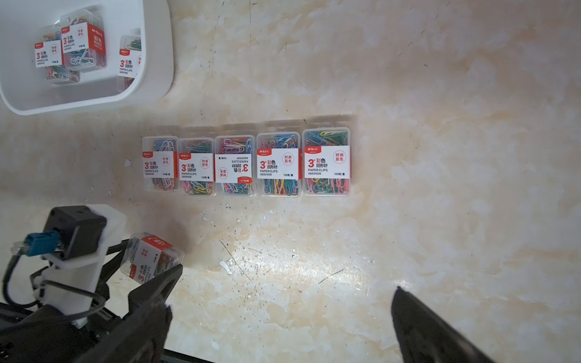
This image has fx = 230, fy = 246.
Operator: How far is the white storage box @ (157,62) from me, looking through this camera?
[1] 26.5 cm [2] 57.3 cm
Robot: [1]
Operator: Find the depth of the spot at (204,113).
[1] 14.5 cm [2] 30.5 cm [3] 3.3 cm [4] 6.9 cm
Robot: [2]
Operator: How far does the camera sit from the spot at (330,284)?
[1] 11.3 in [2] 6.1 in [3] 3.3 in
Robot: [1]
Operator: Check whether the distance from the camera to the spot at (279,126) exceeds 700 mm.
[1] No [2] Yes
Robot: [1]
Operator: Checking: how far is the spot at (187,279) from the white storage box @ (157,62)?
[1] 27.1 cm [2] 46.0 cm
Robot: [1]
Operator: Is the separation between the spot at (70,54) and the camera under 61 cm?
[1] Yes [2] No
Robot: [1]
